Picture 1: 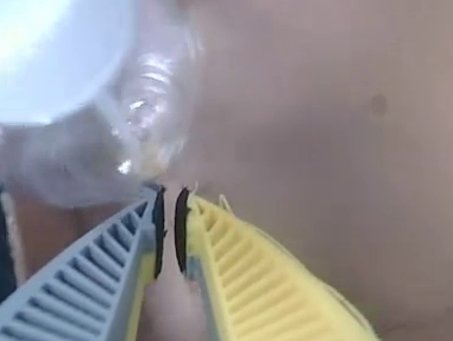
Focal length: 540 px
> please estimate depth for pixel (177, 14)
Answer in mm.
178 millimeters.
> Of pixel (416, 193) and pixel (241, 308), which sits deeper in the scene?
Pixel (416, 193).
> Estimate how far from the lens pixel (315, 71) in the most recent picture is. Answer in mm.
182 millimeters.
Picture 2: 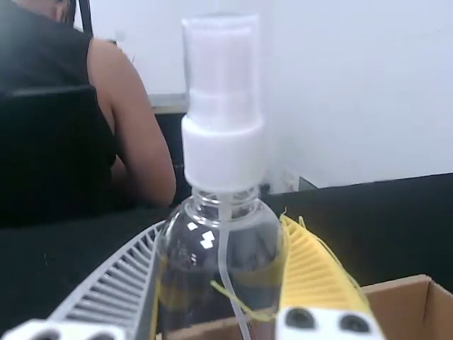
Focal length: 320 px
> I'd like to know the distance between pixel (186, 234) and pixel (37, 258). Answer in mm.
281 millimeters.
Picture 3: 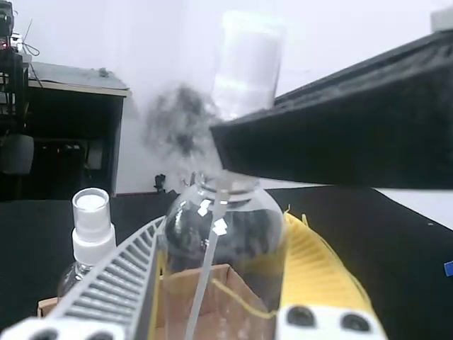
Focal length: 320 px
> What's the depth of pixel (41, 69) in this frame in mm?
1432 millimeters.
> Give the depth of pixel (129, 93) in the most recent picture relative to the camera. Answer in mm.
1580 millimeters.
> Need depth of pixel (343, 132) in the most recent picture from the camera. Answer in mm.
74 millimeters.
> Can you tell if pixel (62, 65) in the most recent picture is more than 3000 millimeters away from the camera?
No.
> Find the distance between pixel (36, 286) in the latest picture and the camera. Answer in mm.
306 millimeters.
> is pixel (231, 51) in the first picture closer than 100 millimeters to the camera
No.
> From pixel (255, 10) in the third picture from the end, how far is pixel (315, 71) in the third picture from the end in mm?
29 millimeters.
